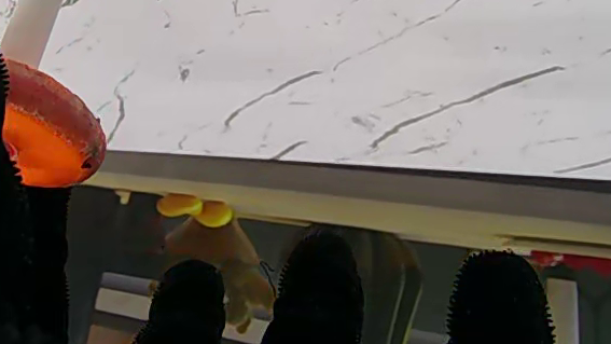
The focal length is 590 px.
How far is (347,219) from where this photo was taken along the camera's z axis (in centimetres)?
64.2

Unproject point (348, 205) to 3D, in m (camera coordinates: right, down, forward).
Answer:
(0.039, 0.033, 0.647)

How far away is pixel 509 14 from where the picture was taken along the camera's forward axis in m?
0.235

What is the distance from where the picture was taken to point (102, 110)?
1.239 ft

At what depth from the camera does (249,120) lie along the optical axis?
0.356 m

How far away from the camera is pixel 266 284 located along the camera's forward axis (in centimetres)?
64.2

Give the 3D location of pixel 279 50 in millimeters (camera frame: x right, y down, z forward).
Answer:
(-13, -57, 276)

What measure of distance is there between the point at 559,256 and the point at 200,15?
1.520ft

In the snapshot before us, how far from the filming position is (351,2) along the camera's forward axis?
23.6 centimetres

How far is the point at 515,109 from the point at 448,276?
1.131ft

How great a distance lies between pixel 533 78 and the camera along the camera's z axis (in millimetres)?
273

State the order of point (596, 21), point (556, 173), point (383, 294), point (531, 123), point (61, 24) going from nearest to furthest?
point (596, 21), point (61, 24), point (531, 123), point (556, 173), point (383, 294)

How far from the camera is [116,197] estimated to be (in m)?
0.706

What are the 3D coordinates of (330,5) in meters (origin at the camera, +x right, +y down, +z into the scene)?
(0.009, -0.066, 0.240)

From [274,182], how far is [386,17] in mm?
433

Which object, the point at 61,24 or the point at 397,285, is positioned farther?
the point at 397,285

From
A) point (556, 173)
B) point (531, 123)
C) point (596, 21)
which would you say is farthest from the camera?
point (556, 173)

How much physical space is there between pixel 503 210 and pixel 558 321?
0.103m

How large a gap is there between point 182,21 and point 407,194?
0.420m

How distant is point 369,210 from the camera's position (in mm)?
642

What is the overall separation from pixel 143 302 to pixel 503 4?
538 mm

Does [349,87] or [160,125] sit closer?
[349,87]

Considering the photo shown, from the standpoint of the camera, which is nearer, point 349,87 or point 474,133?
point 349,87
